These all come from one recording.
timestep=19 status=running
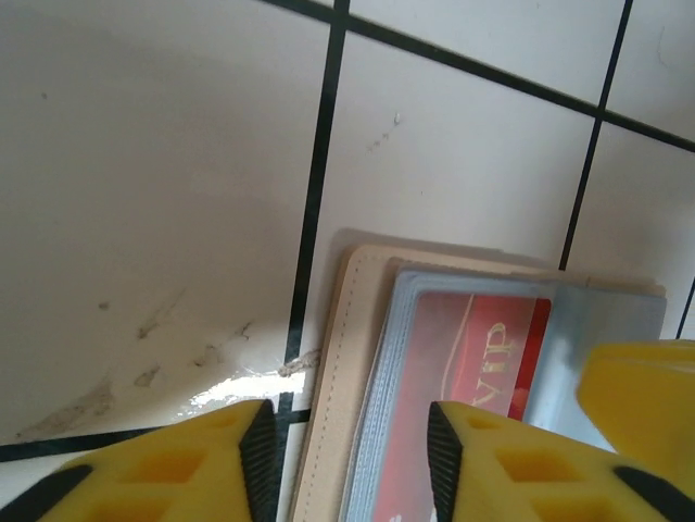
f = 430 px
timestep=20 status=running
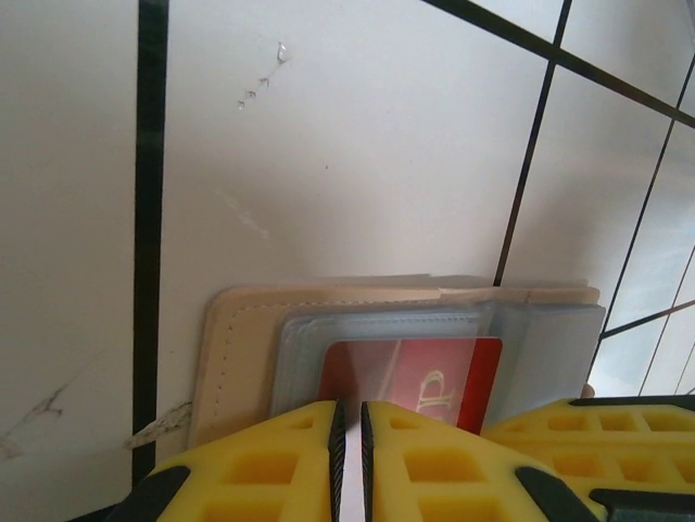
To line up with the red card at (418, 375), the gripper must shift right.
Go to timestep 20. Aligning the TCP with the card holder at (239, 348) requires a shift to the left.
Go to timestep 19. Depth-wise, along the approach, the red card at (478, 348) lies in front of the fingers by 3.6 centimetres.
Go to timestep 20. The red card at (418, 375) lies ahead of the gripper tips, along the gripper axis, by 1.2 centimetres.
